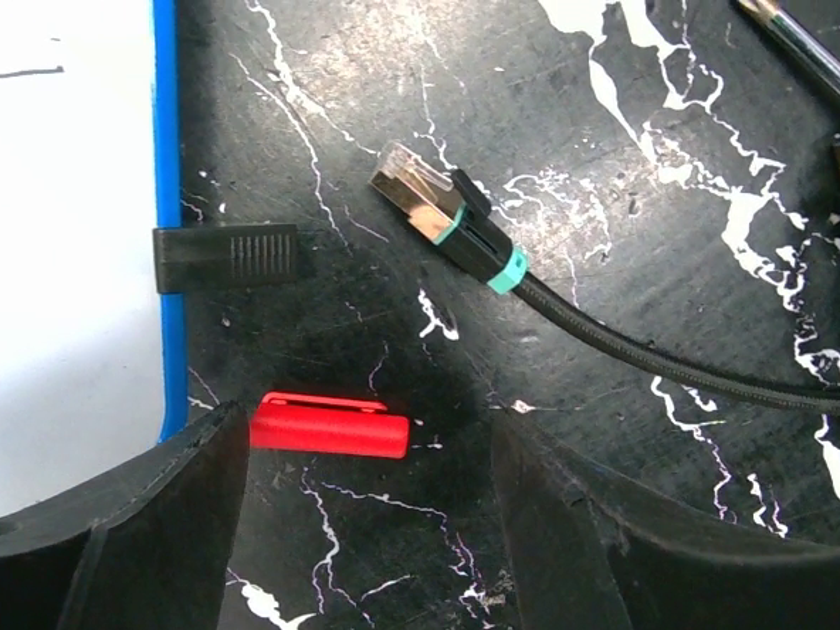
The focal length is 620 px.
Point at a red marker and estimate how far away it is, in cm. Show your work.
Pixel: (322, 424)
Opposite edges: (327, 452), (332, 398)
Size in pixels = √((332 − 327)² + (452 − 398)²) = 54 px
Real size ≈ 1.4 cm
Depth = focal length × real size ÷ size in pixels = 620 × 1.4 ÷ 54 = 16.1 cm
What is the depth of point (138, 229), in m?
0.124
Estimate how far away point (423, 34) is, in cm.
14.2
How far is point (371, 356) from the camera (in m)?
0.164
